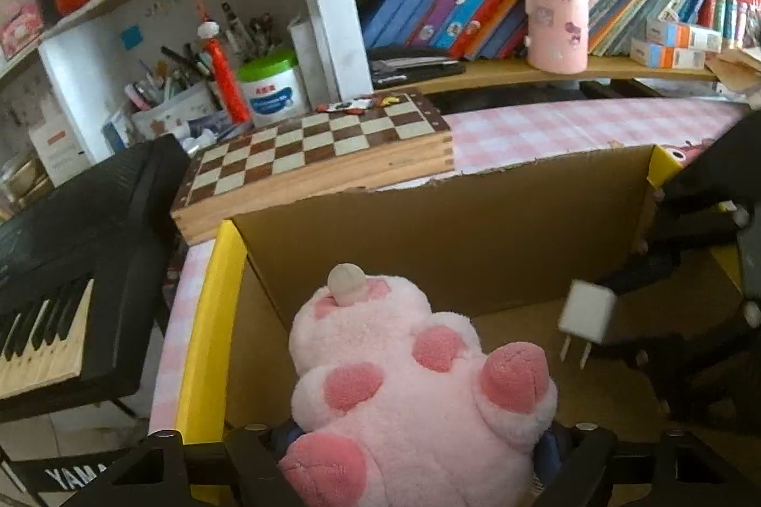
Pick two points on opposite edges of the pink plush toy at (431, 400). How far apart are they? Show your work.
True size ≈ 7.2 cm
Edges: (293, 392), (556, 409)
Apparent size = √((556 − 293)² + (409 − 392)²) = 264 px
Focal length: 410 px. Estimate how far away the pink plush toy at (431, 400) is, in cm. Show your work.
Depth = focal length × true size ÷ apparent size = 410 × 7.2 ÷ 264 = 11.2 cm
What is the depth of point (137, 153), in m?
0.425
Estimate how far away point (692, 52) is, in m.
0.479
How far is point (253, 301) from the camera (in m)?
0.214
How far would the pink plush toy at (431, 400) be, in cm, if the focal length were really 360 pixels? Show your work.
Depth = focal length × true size ÷ apparent size = 360 × 7.2 ÷ 264 = 9.8 cm
